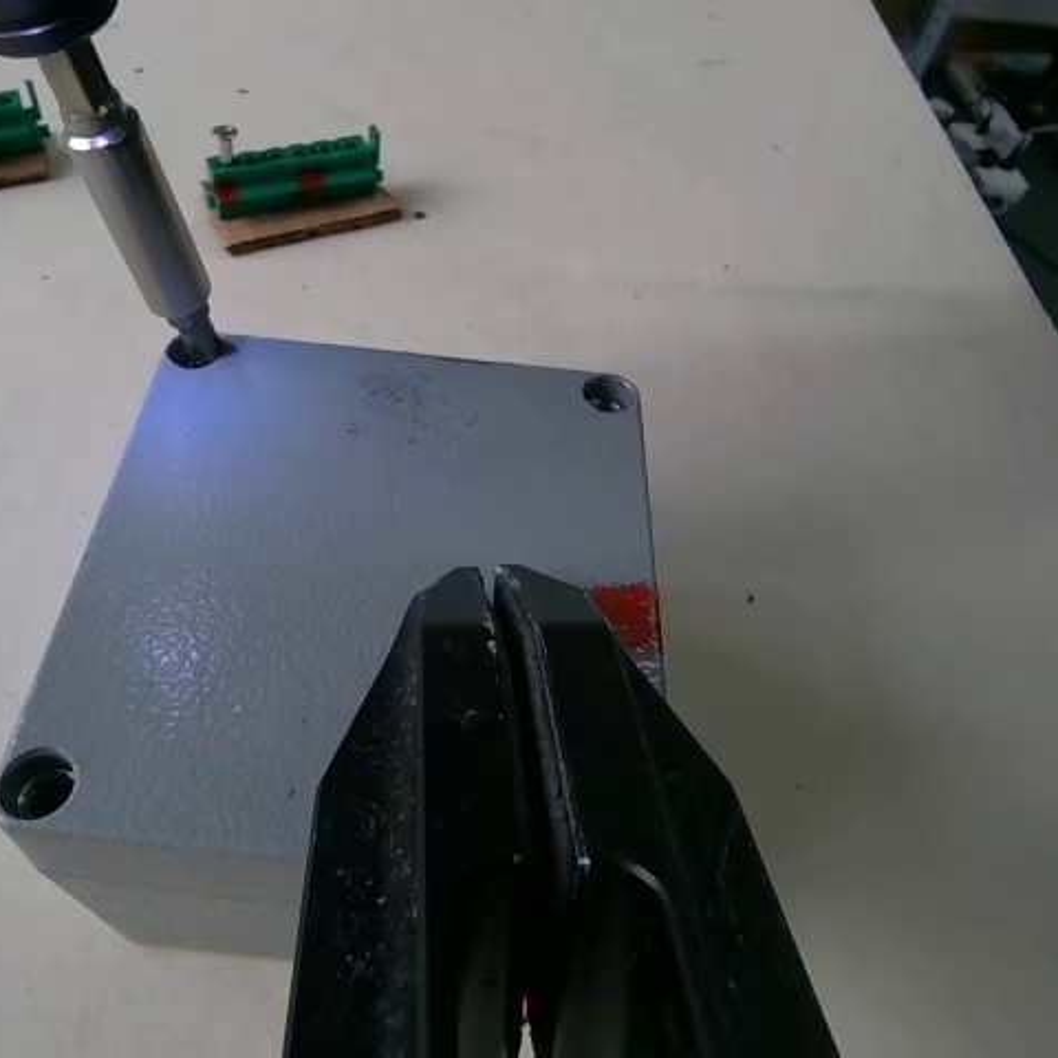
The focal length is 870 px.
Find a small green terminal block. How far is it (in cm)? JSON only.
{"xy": [327, 170], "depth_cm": 22.4}
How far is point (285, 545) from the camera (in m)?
0.108
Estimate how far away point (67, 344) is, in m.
0.203
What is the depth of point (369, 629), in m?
0.102
